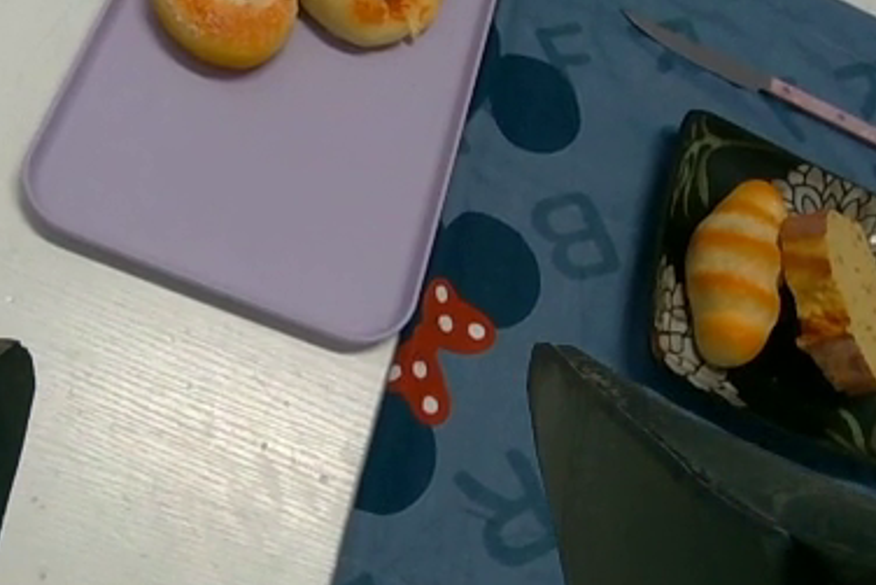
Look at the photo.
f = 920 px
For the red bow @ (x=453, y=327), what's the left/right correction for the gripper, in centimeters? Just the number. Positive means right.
8.4
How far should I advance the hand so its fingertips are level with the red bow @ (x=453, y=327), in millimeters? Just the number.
213
